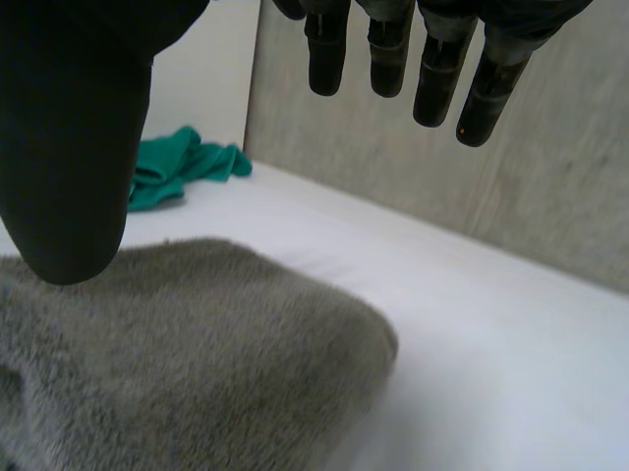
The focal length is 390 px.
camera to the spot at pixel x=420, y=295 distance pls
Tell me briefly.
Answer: Around 431 mm.
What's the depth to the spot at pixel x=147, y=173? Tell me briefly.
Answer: It's 514 mm away.
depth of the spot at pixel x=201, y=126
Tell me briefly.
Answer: Roughly 847 mm from the viewpoint.
